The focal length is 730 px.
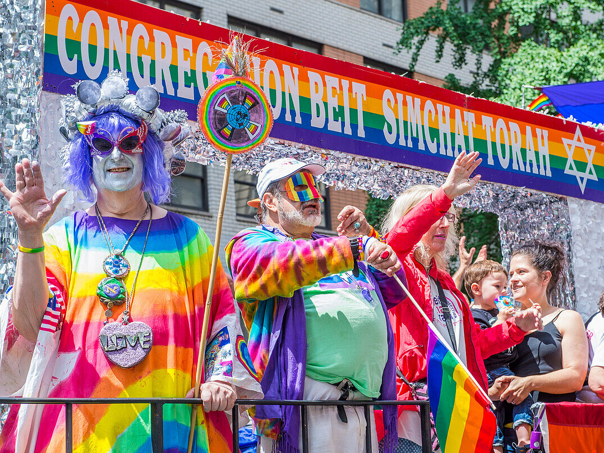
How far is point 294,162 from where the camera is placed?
10.4ft

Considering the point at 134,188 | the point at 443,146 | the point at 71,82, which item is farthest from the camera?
the point at 443,146

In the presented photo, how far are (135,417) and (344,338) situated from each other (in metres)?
0.86

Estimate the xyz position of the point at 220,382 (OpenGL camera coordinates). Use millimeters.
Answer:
(-271, -518, -2441)

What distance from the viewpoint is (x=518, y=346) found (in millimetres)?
4054

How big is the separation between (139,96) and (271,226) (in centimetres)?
79

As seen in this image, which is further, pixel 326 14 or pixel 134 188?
pixel 326 14

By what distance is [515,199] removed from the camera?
662cm

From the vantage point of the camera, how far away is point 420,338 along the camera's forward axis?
342 centimetres

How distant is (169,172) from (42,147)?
1248 millimetres

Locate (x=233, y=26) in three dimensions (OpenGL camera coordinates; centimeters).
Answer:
(-114, 334, -1221)

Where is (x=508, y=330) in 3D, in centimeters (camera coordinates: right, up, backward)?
(103, -52, -367)

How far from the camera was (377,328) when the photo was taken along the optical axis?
2.89 m

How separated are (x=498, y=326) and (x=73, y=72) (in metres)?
2.59

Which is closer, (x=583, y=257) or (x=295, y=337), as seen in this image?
(x=295, y=337)

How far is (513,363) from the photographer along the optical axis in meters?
4.03

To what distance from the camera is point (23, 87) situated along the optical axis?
3.74 metres

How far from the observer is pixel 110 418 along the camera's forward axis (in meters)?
2.33

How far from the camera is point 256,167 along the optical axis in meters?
4.85

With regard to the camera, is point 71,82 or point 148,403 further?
point 71,82

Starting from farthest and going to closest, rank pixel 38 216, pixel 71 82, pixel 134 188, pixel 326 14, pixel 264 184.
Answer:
pixel 326 14 → pixel 71 82 → pixel 264 184 → pixel 134 188 → pixel 38 216

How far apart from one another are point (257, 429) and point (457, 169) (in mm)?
1542

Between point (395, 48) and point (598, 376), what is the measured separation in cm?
991
